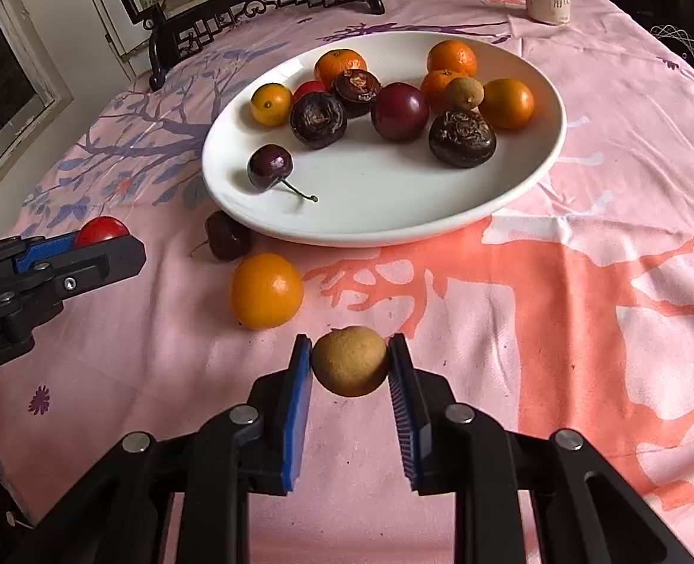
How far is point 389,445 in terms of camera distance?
14.1 centimetres

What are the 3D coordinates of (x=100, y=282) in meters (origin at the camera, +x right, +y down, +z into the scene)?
(-0.097, 0.002, 0.121)

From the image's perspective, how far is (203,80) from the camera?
0.413 m

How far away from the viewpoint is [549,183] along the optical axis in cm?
19.2

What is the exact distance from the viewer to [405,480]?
131mm

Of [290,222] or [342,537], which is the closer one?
[342,537]

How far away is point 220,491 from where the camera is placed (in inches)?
2.26

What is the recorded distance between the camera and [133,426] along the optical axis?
165 millimetres

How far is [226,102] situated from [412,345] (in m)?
0.326

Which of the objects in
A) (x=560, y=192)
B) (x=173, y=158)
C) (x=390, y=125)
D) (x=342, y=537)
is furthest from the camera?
(x=173, y=158)

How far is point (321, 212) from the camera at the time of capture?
0.696 feet

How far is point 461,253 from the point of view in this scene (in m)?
0.184

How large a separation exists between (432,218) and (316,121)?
0.110 meters

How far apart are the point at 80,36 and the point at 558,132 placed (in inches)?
62.70

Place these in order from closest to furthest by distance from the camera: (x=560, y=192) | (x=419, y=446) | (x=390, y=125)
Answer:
(x=419, y=446), (x=560, y=192), (x=390, y=125)

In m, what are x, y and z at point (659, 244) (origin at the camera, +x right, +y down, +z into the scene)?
(0.177, -0.017, 0.150)

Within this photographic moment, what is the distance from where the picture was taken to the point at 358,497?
0.131 m

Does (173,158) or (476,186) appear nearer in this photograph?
(476,186)

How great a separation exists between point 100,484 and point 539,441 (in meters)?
0.099

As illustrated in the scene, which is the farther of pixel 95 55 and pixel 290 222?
pixel 95 55

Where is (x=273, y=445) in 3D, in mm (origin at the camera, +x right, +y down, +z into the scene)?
(-16, 37, 75)

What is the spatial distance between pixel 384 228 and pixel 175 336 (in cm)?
13.4

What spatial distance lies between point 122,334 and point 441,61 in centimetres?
30.0
